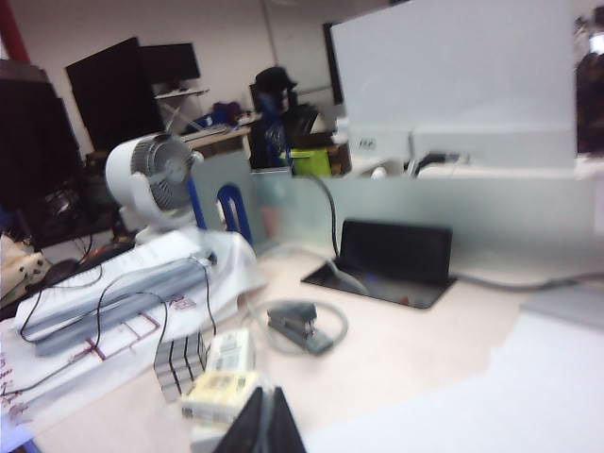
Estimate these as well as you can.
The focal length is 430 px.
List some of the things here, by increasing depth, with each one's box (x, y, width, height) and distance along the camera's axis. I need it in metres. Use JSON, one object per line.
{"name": "white paper sheet", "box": [305, 312, 299, 141], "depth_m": 0.444}
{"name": "gray stapler", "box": [267, 302, 66, 53], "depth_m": 0.602}
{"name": "black cable", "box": [451, 272, 153, 21], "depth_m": 0.609}
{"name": "white desk fan", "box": [106, 133, 97, 109], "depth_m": 1.023}
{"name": "green box", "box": [291, 148, 40, 28], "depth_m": 1.147}
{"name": "black computer monitor", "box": [0, 77, 82, 134], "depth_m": 1.201}
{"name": "black computer monitor", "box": [66, 38, 98, 113], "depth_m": 1.564}
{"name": "black cap", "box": [256, 66, 41, 27], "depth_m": 2.283}
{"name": "black computer monitor", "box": [140, 43, 60, 41], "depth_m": 3.805}

